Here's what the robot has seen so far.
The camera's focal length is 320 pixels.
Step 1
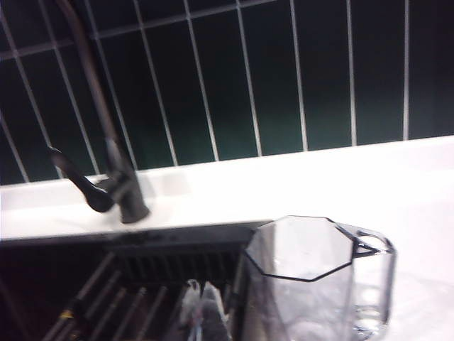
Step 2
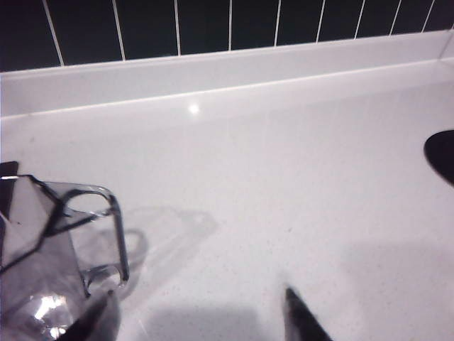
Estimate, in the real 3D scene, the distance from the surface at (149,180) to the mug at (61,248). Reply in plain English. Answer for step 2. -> Just about 5.8 inches.
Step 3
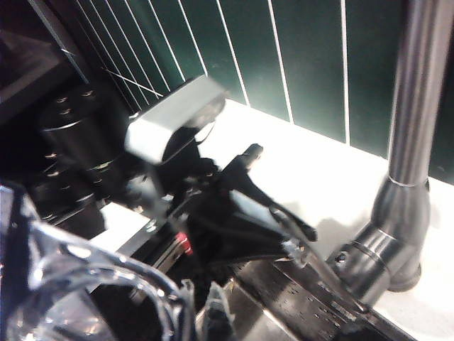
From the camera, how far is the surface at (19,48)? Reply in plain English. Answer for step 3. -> I'd say 29.9 inches.
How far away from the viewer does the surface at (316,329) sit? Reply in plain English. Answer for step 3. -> It's roughly 14.8 inches from the lens.
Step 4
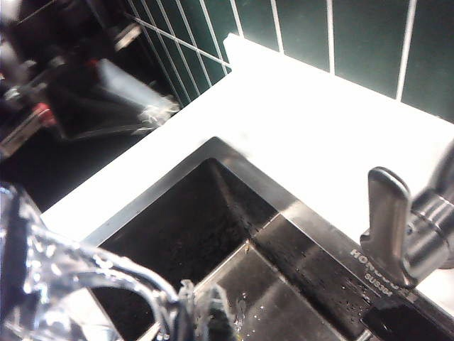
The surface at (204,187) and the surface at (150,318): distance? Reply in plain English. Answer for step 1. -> Roughly 9.1 inches.
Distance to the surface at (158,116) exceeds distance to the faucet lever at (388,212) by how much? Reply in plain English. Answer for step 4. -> Estimated 4.0 inches.
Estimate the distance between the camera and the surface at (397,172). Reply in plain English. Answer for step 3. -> About 7.8 inches from the camera.
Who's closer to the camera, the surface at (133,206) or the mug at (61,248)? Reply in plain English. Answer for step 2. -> Looks like the mug at (61,248).
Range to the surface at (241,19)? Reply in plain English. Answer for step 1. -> 18.9 inches or so.
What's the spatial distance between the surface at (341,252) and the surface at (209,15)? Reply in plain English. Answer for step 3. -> approx 11.6 inches
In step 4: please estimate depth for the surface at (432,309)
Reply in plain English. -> About 9.5 inches from the camera.
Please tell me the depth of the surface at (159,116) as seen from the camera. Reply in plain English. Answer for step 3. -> Looks like 7.1 inches.
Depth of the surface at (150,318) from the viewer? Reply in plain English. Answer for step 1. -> Close to 16.7 inches.
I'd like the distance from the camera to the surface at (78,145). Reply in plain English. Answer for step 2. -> Its depth is about 15.0 inches.
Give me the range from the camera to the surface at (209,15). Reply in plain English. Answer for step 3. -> Maybe 14.8 inches.
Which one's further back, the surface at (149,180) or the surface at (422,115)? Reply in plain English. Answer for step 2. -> The more distant is the surface at (422,115).
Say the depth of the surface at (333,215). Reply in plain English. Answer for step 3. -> I'd estimate 14.1 inches.
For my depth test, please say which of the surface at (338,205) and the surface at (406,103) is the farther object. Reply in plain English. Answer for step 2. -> The surface at (406,103) is the more distant one.
